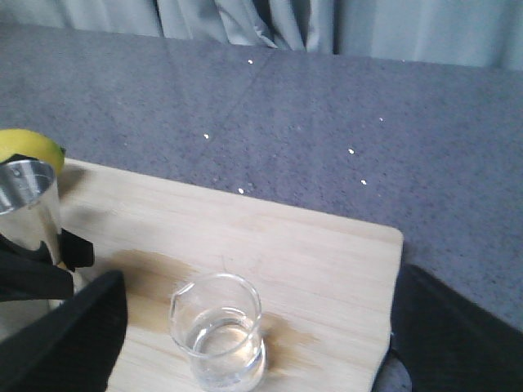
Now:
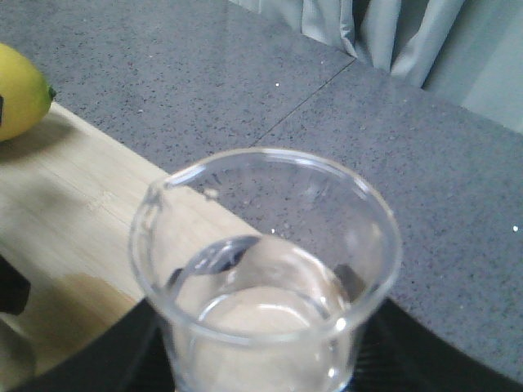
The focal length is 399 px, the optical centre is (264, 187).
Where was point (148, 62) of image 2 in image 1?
[119, 108]
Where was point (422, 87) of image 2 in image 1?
[334, 52]
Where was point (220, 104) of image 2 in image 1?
[180, 120]
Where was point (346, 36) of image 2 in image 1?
[262, 34]
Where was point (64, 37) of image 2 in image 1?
[52, 111]
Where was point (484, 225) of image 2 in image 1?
[391, 139]
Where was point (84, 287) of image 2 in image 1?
[126, 256]
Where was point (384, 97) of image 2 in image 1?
[304, 71]
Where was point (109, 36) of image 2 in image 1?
[84, 99]
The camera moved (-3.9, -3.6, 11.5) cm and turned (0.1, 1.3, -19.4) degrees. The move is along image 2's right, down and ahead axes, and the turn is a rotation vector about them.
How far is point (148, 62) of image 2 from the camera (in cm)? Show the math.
Same point in image 1: (119, 108)
Lens distortion: small
Without the rotation = (119, 108) rotated by (-0.1, -1.3, 19.4) degrees = (144, 63)
Disparity in x = 144 − 148 = -4 px, too small to triangulate
Estimated depth ≈ 39.8 cm
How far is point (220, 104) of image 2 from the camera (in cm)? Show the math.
Same point in image 1: (180, 120)
Lens distortion: small
Without the rotation = (180, 120) rotated by (-0.1, -1.3, 19.4) degrees = (198, 95)
Disparity in x = 198 − 220 = -22 px
Pixels from centre = 198 − 264 = -66 px
Depth = (focal length × move right − pixels from centre × move ahead) ÷ disparity = (399 × (-3.9) − (-66) × 11.5) ÷ (-22) = (-1556.1 − (-759)) ÷ (-22) = -797.1 ÷ (-22) = 36.2 cm
